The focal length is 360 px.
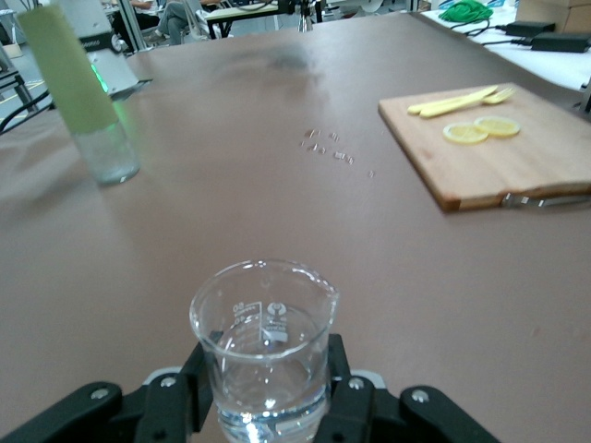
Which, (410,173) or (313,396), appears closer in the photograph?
(313,396)

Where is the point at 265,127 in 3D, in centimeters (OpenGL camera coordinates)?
(-5.8, 17.2, -64.5)

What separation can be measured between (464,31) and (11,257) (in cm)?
122.2

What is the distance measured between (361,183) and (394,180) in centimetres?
4.1

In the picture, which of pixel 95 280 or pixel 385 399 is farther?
pixel 95 280

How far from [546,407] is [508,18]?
1.26 m

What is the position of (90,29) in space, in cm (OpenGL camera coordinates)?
(-51.6, 48.3, -88.0)

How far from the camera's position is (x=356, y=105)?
674 mm

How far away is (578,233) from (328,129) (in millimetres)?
383

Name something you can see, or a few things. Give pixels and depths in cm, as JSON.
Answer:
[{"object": "cup", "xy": [266, 337], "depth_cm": 17.3}]

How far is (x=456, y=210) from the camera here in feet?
1.26

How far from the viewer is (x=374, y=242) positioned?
1.189ft

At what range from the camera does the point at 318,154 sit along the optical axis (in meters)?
0.53

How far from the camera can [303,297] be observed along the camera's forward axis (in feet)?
0.65

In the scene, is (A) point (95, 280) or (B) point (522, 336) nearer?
(B) point (522, 336)

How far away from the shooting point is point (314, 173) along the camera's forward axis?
1.611ft

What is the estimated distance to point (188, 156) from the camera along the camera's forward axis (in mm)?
592

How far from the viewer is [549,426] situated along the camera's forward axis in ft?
0.69
